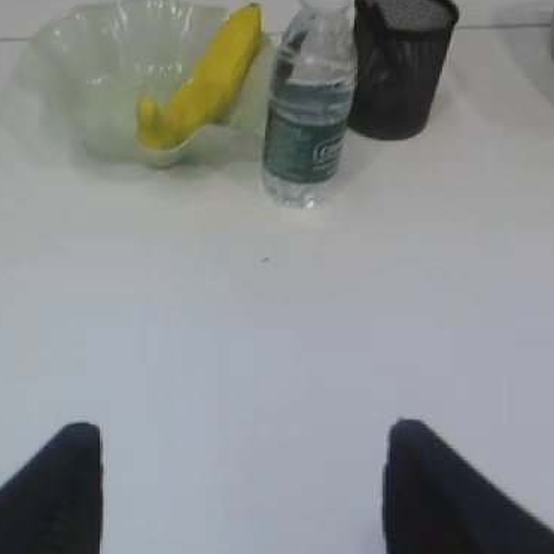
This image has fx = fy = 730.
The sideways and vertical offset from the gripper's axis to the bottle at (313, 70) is 2.0 inches to the right and 1.1 inches up.
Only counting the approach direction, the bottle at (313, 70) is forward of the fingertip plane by 15.8 inches.
